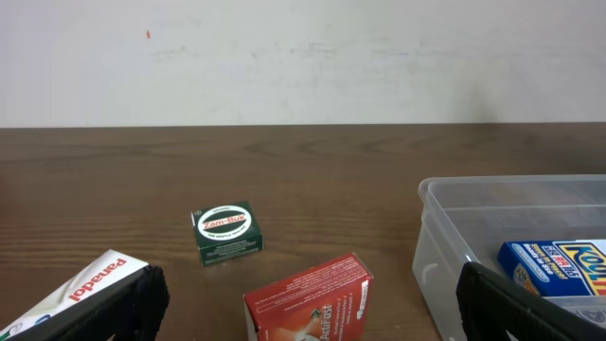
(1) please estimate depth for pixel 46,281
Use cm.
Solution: I'd estimate 28.5 cm.
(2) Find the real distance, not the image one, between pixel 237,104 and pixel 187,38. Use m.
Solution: Somewhere around 0.140 m.
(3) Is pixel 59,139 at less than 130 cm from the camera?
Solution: yes
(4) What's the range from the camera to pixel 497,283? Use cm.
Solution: About 7.7 cm.
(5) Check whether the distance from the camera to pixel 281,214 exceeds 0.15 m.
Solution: yes
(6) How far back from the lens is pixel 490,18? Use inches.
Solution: About 21.4 in from the camera.
